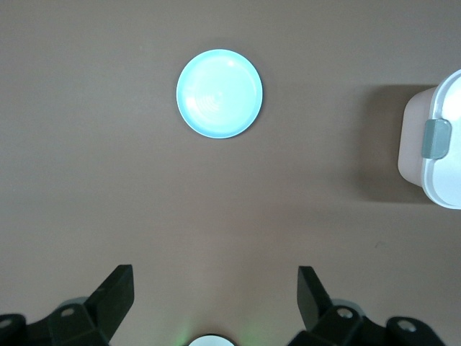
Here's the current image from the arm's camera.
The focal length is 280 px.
Measure the width of the light blue plate from the image. I need it in inches. Answer in a sentence.
Answer: The breadth of the light blue plate is about 7.3 in.
Depth reading at the light blue plate? I need it in inches. Answer in a sentence.
Answer: The distance between the lens and the light blue plate is 23.9 in.
